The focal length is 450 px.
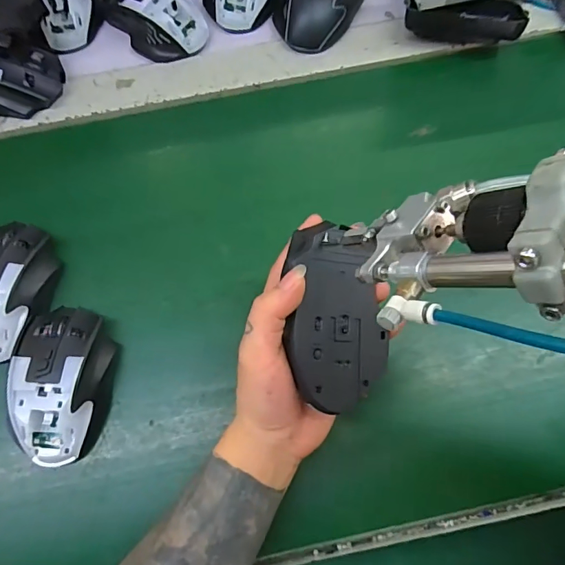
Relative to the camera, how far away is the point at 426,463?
0.370m

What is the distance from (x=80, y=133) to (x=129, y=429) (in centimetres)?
28.6

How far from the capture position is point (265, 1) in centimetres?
46.0

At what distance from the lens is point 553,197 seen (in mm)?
145

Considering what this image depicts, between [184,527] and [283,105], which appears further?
[283,105]

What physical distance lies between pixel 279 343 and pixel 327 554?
17.9 centimetres

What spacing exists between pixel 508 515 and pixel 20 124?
1.755 feet

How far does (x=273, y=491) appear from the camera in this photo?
283mm

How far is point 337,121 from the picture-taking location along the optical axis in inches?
18.73

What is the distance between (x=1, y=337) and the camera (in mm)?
346

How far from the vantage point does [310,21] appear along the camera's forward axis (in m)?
0.445

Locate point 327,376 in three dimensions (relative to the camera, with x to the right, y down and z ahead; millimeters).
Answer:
(27, 57, 274)

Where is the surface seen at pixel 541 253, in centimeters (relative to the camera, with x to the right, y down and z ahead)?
(7.8, -0.9, 14.0)

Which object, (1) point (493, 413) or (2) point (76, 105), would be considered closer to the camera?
(1) point (493, 413)

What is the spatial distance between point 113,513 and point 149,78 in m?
0.391

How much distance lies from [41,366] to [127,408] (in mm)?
72

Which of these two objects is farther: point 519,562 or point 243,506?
point 519,562

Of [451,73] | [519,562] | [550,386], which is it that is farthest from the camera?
[451,73]

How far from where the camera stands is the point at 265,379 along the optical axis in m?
0.258

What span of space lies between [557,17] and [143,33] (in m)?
0.412

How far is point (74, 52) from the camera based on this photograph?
0.456 meters

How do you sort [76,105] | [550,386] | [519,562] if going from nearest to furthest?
[519,562], [550,386], [76,105]

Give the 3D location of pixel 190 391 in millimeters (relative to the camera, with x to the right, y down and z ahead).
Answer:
(-74, 87, 357)
